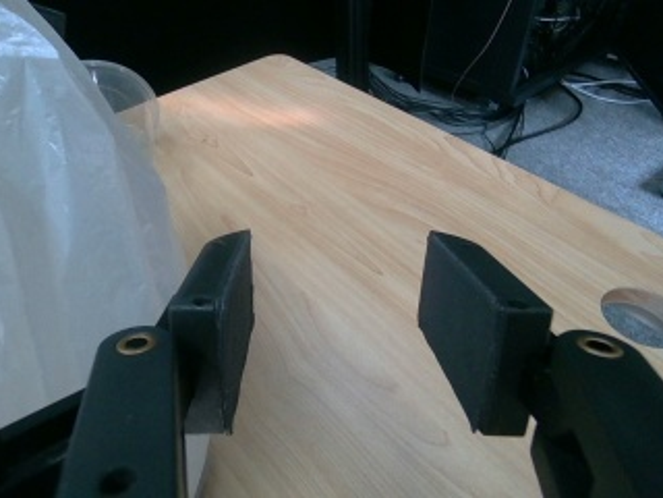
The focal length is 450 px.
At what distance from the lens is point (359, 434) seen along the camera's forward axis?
26.2cm

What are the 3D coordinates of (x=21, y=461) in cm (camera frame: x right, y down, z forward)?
(-4.3, 3.0, 5.8)

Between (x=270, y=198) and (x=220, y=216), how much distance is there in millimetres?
50

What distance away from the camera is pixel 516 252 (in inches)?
14.19

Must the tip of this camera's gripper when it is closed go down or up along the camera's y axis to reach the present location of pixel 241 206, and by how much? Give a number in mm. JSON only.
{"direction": "up", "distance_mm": 48}

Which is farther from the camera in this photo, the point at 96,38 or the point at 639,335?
the point at 96,38

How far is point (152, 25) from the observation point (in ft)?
3.843

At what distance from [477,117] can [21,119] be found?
1.674m

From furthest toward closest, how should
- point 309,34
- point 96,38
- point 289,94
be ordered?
point 309,34, point 96,38, point 289,94

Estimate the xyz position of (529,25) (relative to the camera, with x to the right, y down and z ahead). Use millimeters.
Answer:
(583, -662, 1383)

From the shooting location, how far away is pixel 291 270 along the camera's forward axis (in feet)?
1.154

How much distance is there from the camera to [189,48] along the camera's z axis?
4.187 feet

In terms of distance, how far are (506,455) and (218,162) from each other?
0.360m

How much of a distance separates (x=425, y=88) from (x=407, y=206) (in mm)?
1428

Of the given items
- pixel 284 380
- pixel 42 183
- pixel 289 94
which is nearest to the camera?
pixel 42 183

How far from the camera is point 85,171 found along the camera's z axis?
10.5 centimetres

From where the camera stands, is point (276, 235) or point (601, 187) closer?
point (276, 235)

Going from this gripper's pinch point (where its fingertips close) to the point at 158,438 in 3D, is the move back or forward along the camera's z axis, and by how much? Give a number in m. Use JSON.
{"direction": "back", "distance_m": 0.063}

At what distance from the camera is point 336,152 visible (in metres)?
0.465

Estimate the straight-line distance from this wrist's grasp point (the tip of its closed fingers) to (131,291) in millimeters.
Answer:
54

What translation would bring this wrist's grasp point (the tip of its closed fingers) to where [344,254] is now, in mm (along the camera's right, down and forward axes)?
(11, -4, 251)

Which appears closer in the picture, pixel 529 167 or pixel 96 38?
pixel 96 38

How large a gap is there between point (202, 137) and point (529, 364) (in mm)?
477

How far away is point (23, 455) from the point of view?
0.193ft

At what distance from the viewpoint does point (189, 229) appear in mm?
389

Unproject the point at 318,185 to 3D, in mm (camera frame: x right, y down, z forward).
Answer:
(-14, -60, 427)

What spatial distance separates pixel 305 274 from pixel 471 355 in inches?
10.56
